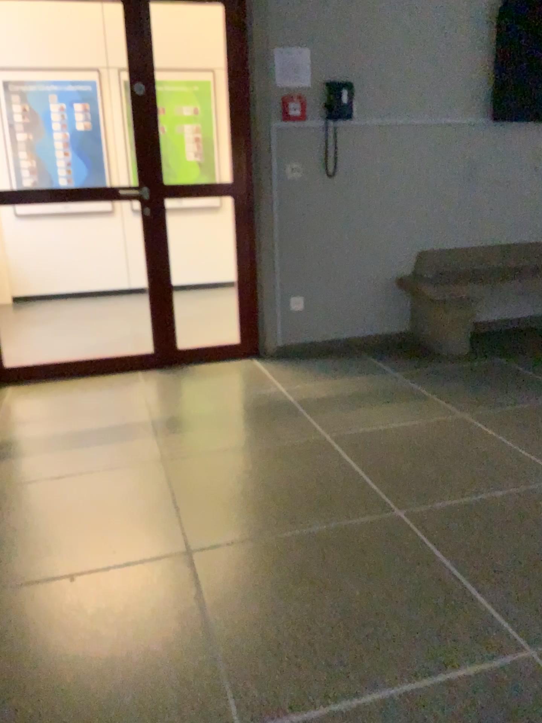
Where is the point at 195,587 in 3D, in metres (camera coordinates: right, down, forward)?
(-0.21, 0.66, 1.71)

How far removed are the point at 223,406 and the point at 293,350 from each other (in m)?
1.04

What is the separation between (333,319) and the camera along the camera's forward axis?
13.2ft

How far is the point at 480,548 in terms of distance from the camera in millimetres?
1855

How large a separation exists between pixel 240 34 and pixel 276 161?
2.39 feet

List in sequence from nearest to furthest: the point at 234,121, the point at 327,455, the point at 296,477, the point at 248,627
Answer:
1. the point at 248,627
2. the point at 296,477
3. the point at 327,455
4. the point at 234,121

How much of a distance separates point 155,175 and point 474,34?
85.9 inches

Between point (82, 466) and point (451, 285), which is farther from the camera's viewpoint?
point (451, 285)

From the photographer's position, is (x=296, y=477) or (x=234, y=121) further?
(x=234, y=121)

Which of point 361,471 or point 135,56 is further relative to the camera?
point 135,56

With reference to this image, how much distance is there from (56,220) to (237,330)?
4.19 ft

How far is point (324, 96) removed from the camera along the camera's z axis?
362 centimetres

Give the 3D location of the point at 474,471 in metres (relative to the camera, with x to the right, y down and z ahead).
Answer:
(0.78, 0.45, 2.32)

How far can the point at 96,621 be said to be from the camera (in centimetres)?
158

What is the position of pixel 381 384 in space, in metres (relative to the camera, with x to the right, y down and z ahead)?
(0.61, 0.17, 3.34)

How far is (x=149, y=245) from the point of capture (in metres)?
3.63

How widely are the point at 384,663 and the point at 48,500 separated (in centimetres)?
135

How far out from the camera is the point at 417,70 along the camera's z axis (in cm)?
375

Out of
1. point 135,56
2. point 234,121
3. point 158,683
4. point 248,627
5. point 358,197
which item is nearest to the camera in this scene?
point 158,683

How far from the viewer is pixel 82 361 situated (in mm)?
3627

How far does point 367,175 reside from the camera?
384 centimetres

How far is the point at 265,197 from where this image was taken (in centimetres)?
372

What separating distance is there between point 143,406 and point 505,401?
1.81 m
